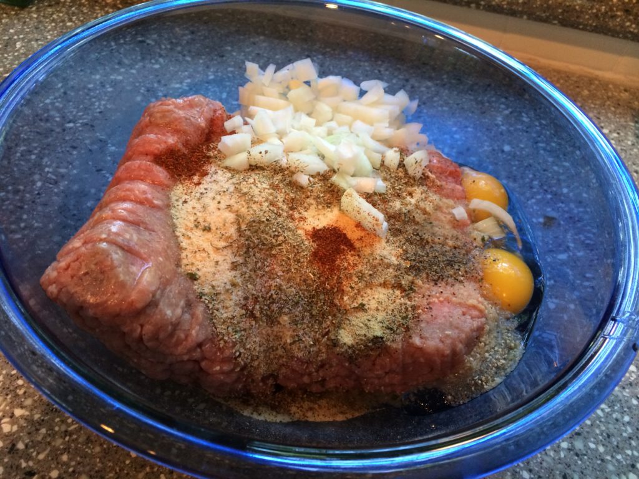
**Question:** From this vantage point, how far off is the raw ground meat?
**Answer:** 33.2 cm from the camera.

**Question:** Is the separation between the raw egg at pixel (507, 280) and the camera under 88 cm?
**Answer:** yes

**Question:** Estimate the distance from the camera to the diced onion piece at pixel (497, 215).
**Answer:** The camera is 42.2 cm from the diced onion piece at pixel (497, 215).

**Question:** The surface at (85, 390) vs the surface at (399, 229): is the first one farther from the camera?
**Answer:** no

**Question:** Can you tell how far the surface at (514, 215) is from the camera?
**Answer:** The surface at (514, 215) sits about 43.4 cm away.

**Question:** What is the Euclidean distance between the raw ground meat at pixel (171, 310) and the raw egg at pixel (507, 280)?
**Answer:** 16.6 cm or so.

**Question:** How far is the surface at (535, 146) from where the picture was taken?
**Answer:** About 44.1 cm.

